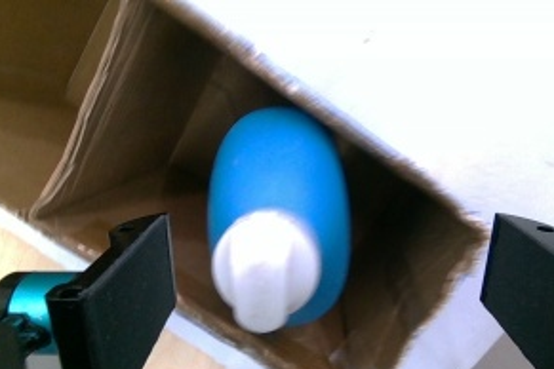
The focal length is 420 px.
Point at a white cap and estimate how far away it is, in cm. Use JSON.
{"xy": [267, 259], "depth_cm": 11.6}
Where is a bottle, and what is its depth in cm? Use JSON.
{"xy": [277, 185], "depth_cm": 13.9}
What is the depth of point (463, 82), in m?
0.286
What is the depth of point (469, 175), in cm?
30.3
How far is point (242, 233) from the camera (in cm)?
12.1
